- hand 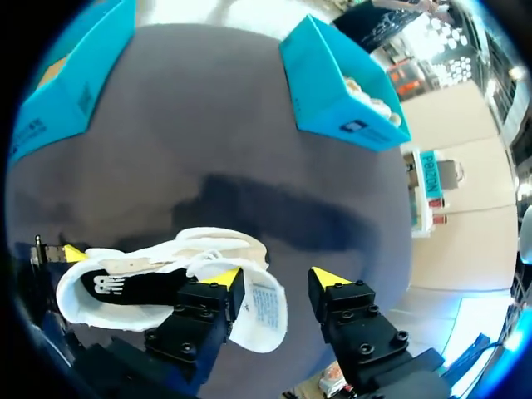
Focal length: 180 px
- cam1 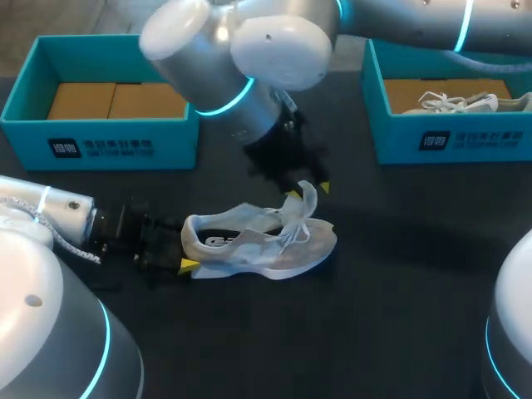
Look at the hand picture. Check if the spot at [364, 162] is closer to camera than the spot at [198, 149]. no
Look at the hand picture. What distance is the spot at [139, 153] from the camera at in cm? ~18.8 centimeters
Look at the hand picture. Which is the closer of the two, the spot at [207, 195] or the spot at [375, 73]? the spot at [207, 195]
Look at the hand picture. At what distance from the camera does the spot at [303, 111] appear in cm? ~31.2 centimeters
